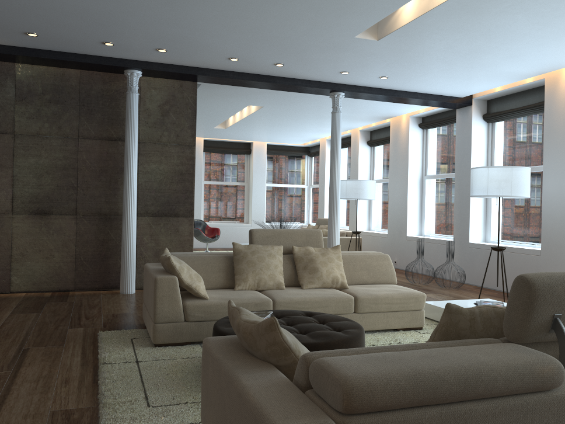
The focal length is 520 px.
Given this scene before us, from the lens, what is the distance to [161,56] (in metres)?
6.38

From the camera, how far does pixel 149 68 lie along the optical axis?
6.63 m

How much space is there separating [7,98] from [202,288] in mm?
4060

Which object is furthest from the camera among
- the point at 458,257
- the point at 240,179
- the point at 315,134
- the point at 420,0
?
the point at 240,179

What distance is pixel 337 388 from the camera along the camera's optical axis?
1.45 m

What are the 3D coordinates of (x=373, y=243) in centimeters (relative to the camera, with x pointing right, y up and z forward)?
(197, -69, 1125)

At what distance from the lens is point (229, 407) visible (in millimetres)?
1780

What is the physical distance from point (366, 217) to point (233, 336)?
10023 millimetres

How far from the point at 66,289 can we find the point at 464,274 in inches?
237

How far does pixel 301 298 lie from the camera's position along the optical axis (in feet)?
15.0

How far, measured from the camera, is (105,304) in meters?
5.96

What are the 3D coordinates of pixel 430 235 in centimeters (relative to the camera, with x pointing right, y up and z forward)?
(280, -44, 981)

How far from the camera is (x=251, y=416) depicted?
1535mm

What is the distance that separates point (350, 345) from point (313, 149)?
40.2 ft

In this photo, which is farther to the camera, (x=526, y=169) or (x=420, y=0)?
(x=526, y=169)

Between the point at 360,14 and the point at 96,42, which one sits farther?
the point at 96,42

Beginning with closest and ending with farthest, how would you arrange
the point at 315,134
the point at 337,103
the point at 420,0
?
the point at 420,0, the point at 337,103, the point at 315,134

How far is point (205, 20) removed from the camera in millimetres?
5115

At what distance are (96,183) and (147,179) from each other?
671 millimetres

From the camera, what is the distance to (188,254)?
16.3 feet

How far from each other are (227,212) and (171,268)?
10544mm

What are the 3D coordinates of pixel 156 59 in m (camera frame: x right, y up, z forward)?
(-1.59, 1.93, 6.54)
